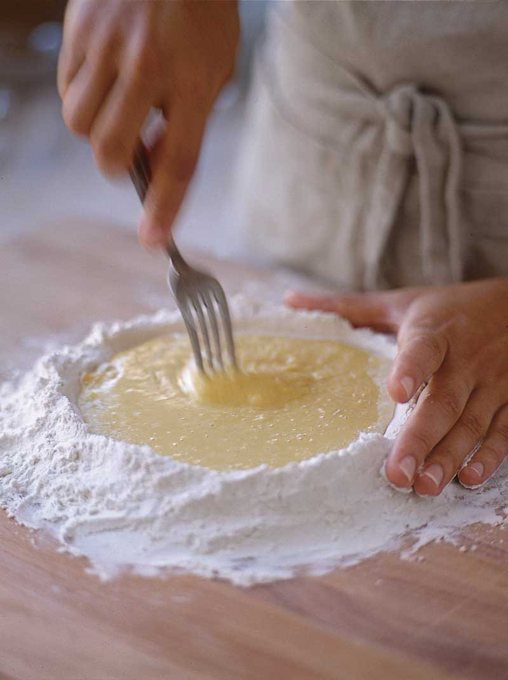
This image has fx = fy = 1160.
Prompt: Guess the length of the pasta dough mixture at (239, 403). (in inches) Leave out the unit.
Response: 7.1

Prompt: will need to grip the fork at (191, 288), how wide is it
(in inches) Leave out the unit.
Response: 1.0

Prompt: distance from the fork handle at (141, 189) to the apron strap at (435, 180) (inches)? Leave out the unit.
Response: 8.6

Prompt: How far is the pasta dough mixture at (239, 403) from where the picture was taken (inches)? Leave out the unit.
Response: 26.2

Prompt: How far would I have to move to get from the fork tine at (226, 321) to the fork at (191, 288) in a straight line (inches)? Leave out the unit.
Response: 1.1

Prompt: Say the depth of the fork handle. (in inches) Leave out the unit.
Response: 25.4

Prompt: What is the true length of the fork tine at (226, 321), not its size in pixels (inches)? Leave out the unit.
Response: 2.1

